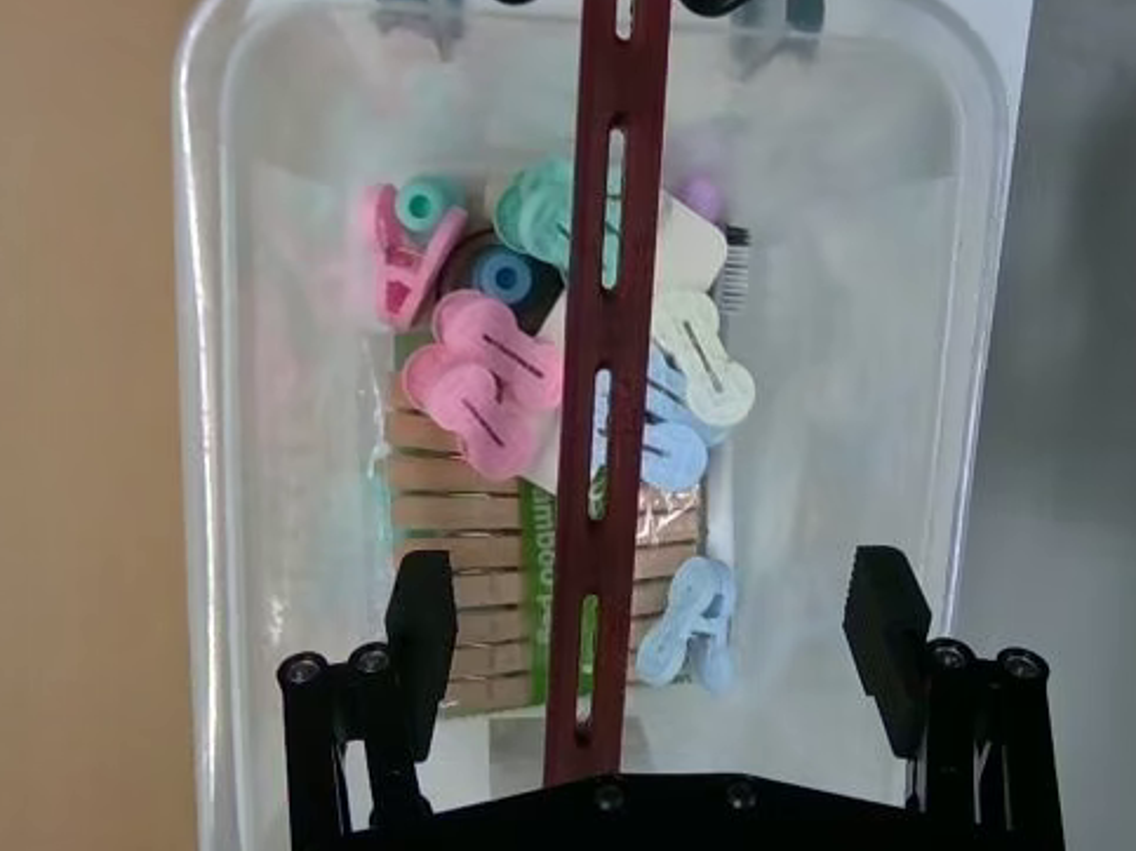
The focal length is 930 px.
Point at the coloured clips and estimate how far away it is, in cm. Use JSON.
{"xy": [511, 342], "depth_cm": 33.0}
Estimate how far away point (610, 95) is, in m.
0.19
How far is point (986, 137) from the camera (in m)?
0.22
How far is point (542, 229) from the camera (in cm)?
32.1
